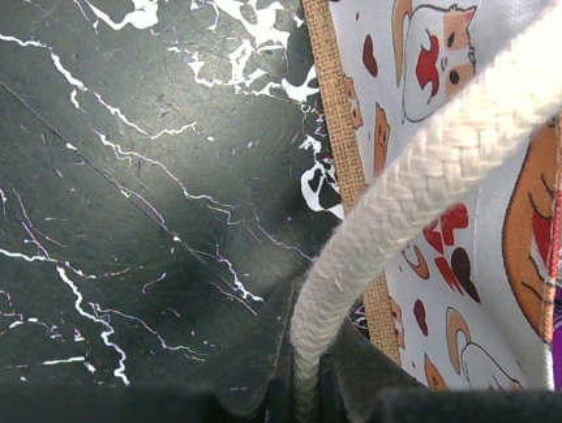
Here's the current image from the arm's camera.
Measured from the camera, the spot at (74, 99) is 22.3 cm away.
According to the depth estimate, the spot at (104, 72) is 22.4 cm from the camera.
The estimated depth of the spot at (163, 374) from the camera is 23.8 cm.
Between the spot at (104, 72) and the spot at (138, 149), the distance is 3.5 cm.
